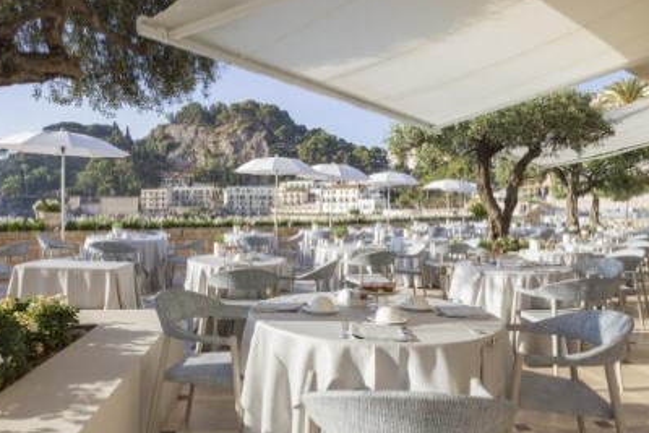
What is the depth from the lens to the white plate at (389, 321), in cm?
228.7
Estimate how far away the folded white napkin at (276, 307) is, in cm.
265.6
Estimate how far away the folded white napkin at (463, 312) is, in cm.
261.3
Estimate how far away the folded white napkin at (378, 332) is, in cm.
214.3
